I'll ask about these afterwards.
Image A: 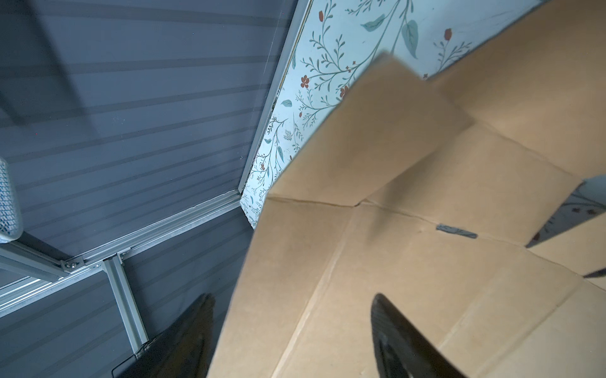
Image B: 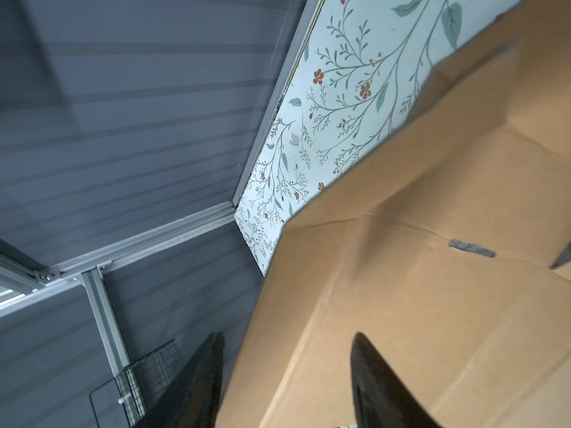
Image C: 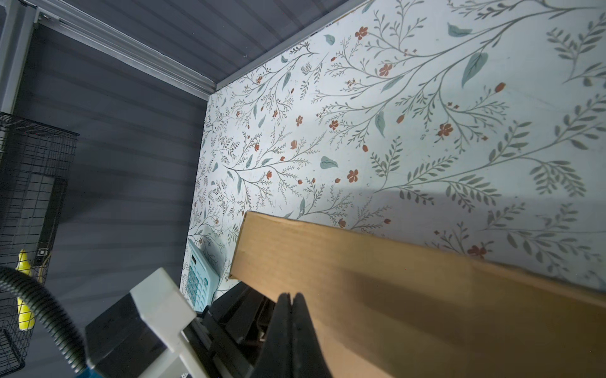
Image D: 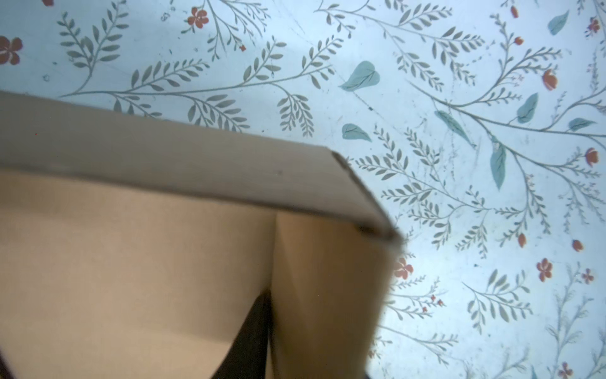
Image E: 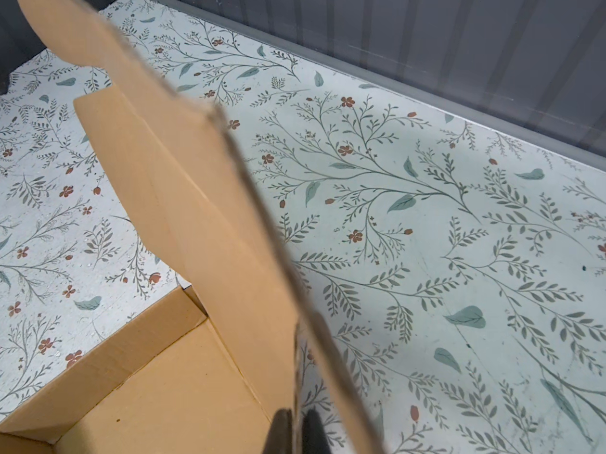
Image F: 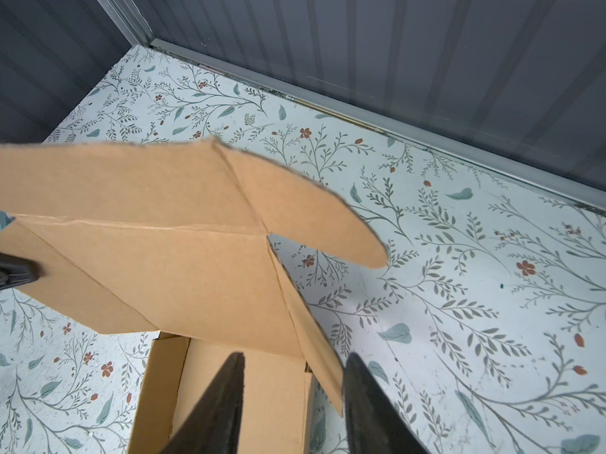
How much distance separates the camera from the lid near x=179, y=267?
The lid near x=179, y=267 sits about 14.1 cm away.

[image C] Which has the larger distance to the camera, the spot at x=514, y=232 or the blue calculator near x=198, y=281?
The blue calculator near x=198, y=281 sits farther back.

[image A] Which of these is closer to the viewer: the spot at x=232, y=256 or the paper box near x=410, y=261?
That would be the paper box near x=410, y=261.

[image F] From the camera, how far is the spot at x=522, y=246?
Depth: 27.0 cm.

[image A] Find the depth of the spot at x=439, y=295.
Estimated at 16.0 cm.

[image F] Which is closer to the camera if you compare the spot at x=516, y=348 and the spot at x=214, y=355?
The spot at x=516, y=348 is nearer the lens.

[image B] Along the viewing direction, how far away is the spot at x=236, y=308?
That's 66.6 cm.

